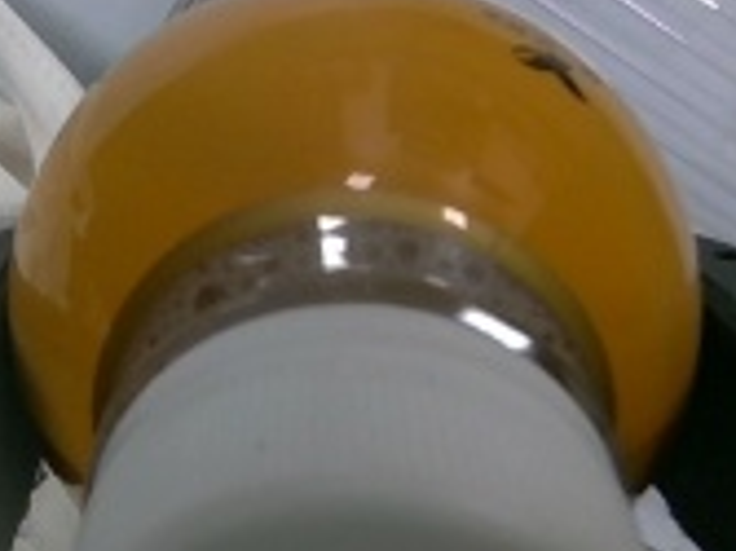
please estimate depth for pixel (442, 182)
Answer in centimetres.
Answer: Around 7.4 cm.
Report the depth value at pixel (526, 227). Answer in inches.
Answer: Around 3.0 in.
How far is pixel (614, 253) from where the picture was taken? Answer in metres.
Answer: Around 0.081 m.
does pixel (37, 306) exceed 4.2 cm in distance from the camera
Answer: Yes.
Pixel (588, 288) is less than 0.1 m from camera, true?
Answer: Yes.
